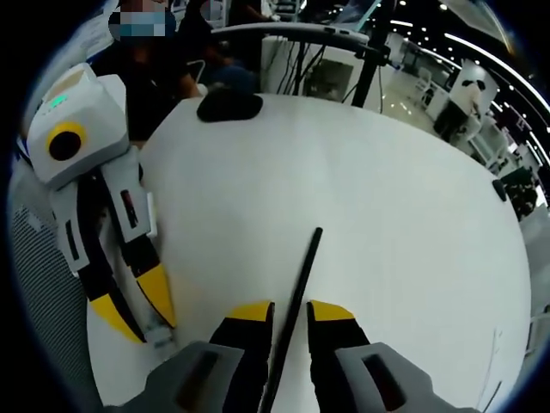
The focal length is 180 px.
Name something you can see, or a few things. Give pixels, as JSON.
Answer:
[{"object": "cable", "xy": [305, 267]}]

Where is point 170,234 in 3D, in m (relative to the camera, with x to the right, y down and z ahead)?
(-0.102, 0.018, 0.143)

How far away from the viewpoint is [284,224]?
0.519ft

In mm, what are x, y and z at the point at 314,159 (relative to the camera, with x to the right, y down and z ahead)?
(36, -63, 202)

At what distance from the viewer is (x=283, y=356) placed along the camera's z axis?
0.333 ft

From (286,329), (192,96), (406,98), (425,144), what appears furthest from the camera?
(406,98)

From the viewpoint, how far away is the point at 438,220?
0.584ft

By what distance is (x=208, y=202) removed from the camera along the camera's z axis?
0.532ft

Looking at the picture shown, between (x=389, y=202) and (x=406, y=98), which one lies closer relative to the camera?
(x=389, y=202)

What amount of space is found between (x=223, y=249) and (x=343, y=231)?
106 mm

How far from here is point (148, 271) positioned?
89 millimetres

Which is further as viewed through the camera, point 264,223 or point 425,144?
point 425,144

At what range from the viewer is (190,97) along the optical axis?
518 mm

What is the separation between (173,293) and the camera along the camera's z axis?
4.62 inches

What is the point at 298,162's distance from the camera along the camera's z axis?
198mm

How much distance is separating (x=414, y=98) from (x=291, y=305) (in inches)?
190.32

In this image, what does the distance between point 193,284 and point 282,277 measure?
0.071 meters

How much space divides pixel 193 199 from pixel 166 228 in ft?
0.130
